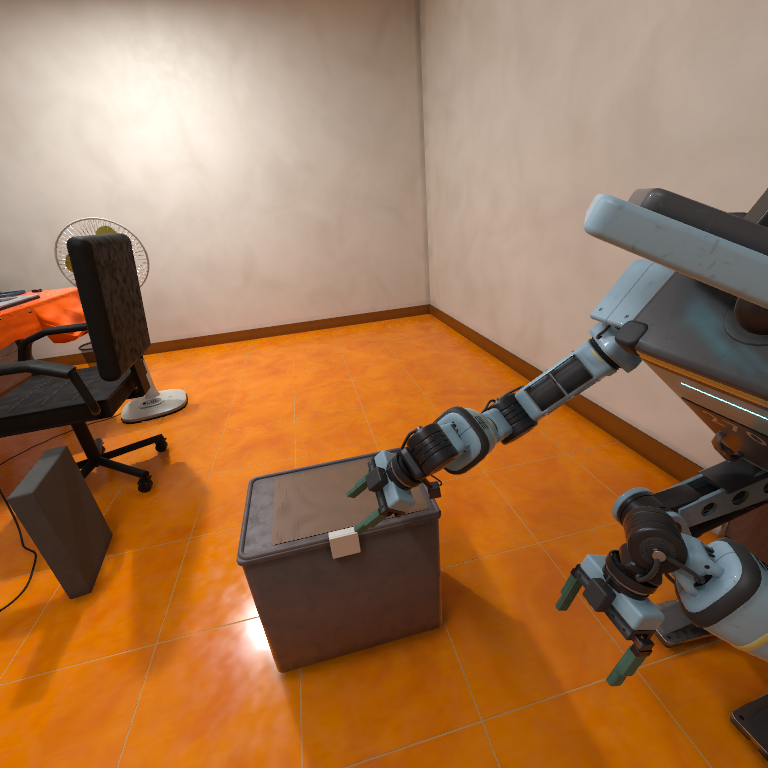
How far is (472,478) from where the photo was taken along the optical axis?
1.523 metres

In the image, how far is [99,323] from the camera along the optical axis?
1.296 meters

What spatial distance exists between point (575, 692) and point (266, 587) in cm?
72.0

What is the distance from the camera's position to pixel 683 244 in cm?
35.5

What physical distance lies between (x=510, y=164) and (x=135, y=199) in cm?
283.0

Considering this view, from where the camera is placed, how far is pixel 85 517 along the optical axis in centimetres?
125.0

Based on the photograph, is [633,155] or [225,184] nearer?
[633,155]

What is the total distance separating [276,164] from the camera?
3.128 m

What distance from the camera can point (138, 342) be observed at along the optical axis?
1592mm

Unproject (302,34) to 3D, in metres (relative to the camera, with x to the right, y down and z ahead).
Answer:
(-0.611, -2.619, 2.845)

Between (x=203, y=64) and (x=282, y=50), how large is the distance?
23.18 inches

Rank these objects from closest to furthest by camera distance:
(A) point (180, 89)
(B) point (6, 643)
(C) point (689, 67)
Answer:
(B) point (6, 643) < (C) point (689, 67) < (A) point (180, 89)

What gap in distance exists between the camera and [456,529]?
1.292m

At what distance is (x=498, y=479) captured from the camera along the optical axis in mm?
1504

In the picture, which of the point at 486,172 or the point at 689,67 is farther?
the point at 486,172

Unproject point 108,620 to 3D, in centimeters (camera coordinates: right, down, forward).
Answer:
(-79.6, 68.3, 109.7)

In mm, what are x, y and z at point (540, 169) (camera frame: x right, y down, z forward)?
(776, -1063, 1882)

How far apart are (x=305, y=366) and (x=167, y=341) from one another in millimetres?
1541

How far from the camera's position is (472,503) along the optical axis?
1397 millimetres

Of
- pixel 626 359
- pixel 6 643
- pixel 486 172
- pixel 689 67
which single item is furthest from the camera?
pixel 486 172

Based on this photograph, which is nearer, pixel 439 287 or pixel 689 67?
pixel 689 67

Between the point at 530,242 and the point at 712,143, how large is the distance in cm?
96.1

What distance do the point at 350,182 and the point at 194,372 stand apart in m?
2.067
